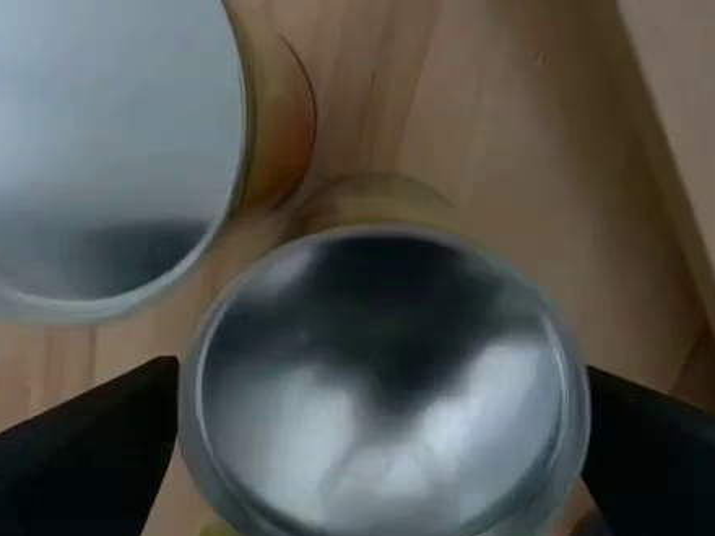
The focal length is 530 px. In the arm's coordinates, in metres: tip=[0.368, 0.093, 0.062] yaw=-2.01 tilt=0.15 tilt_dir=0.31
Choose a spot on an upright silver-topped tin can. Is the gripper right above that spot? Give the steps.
Upright silver-topped tin can: pixel (382, 398)
Spot straight below the gripper: (382, 389)
Offset right in the image: about 0.000 m
Offset up in the image: about 0.009 m
Image right, in the arm's axes = (cos(yaw), sin(yaw)) = (cos(-2.01), sin(-2.01)) = (-0.425, -0.905)
Image up, in the arm's axes = (-sin(yaw), cos(yaw)) = (0.905, -0.425)
Move = offset right * image right + offset up * image up = 0.000 * (-0.425, -0.905) + 0.009 * (0.905, -0.425) = (0.008, -0.004) m
Goal = tip + move = (0.368, 0.093) + (0.008, -0.004) = (0.376, 0.089) m
Distance to move = sqrt(0.008^2 + (-0.004)^2) = 0.009 m
Lined up (within 0.02 m)? 0.009 < 0.02, so yes
